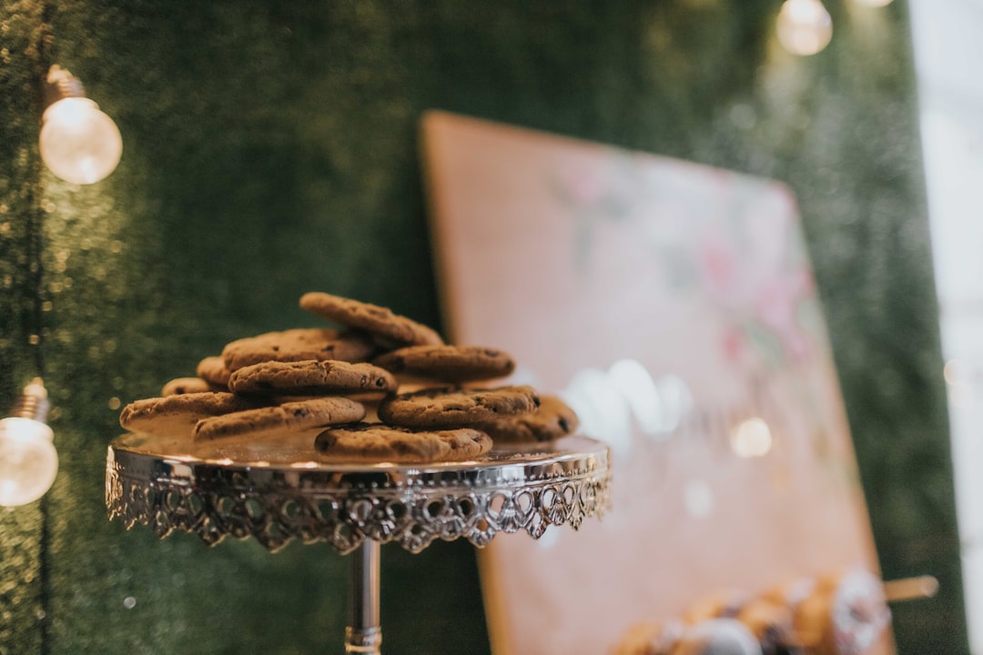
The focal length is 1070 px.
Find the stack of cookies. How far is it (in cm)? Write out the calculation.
Position in the image: (356, 391)
Edge pixels: (132, 403), (572, 410)
Size in pixels = sqrt((572 - 132)^2 + (410 - 403)^2) = 440 px
True size ≈ 22.2 cm
Depth = focal length * true size / size in pixels = 1070 * 22.2 / 440 = 54.0 cm
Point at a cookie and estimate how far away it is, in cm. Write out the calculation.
Position in the image: (401, 443)
Edge pixels: (315, 443), (490, 445)
Size in pixels = sqrt((490 - 315)^2 + (445 - 443)^2) = 175 px
True size ≈ 8.3 cm
Depth = focal length * true size / size in pixels = 1070 * 8.3 / 175 = 50.7 cm
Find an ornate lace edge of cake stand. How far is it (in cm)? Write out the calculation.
Position in the image: (357, 501)
Edge pixels: (109, 501), (609, 501)
Size in pixels = 609 - 109 = 500 px
True size ≈ 23.4 cm
Depth = focal length * true size / size in pixels = 1070 * 23.4 / 500 = 50.1 cm
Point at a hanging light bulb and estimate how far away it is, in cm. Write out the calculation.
Position in the image: (76, 133)
Edge pixels: (52, 65), (95, 182)
Size in pixels = sqrt((95 - 52)^2 + (182 - 65)^2) = 125 px
True size ≈ 7.7 cm
Depth = focal length * true size / size in pixels = 1070 * 7.7 / 125 = 65.9 cm
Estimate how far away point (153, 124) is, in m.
0.771
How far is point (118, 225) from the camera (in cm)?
74.8
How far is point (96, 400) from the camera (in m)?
0.730
